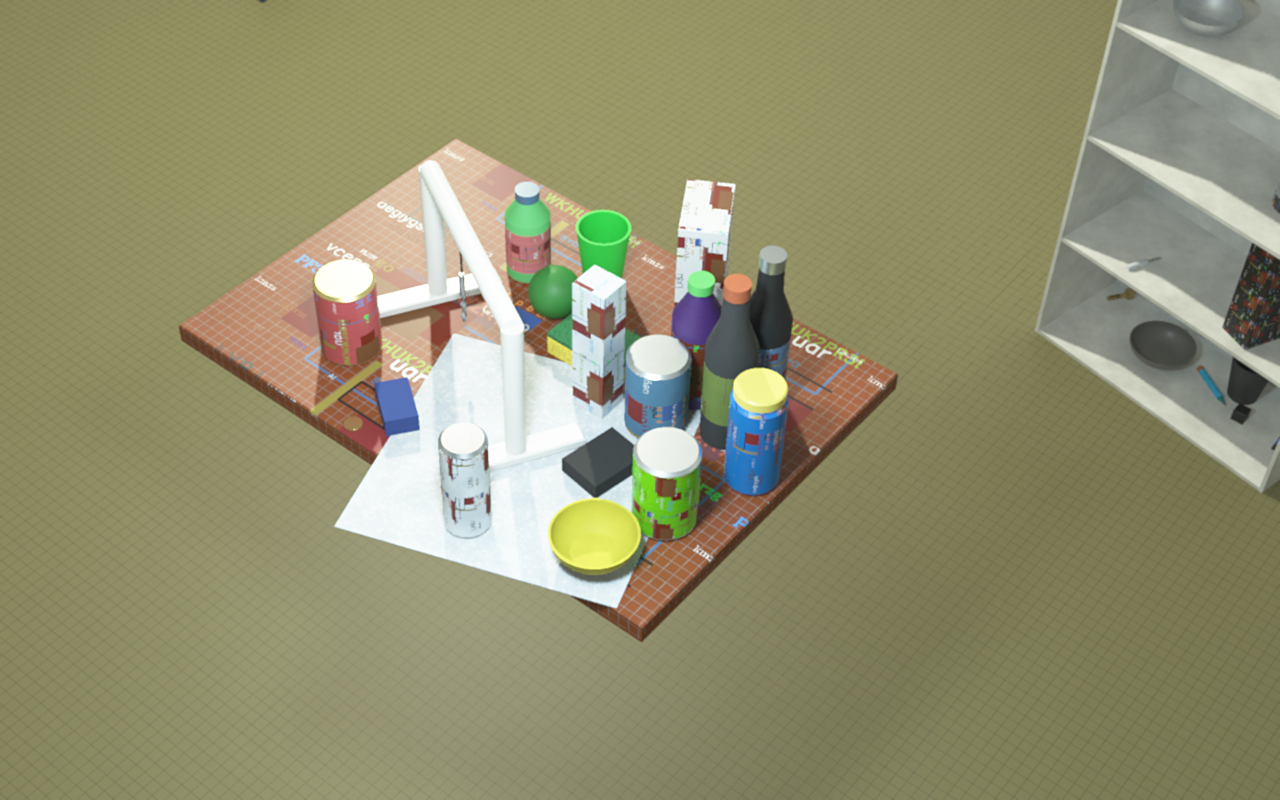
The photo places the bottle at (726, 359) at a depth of 1.95 m.
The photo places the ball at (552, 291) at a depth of 2.15 m.
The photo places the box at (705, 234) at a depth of 2.05 m.
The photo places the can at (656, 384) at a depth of 1.98 m.
